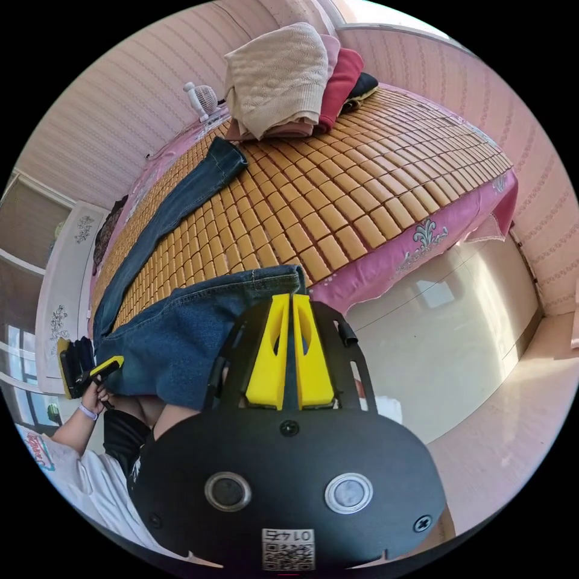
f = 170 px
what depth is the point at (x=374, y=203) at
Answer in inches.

5.7in

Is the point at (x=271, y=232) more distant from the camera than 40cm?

no

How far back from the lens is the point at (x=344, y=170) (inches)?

6.6in

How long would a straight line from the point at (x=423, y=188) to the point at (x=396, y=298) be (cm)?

44.8cm

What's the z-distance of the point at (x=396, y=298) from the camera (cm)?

50.6cm

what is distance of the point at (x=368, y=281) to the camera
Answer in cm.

17.7cm

